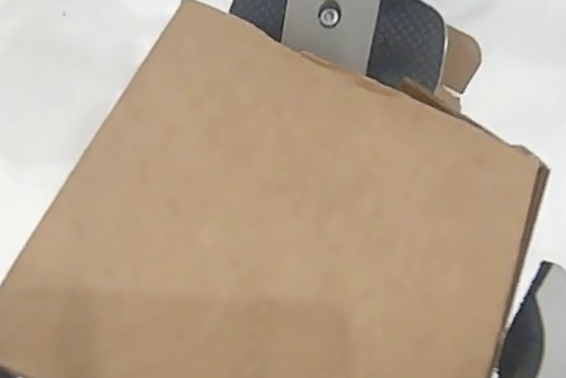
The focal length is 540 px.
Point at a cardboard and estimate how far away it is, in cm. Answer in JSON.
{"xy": [270, 271], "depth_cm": 9.9}
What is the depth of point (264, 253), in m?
0.10
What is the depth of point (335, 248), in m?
0.10
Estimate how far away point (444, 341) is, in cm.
9.8
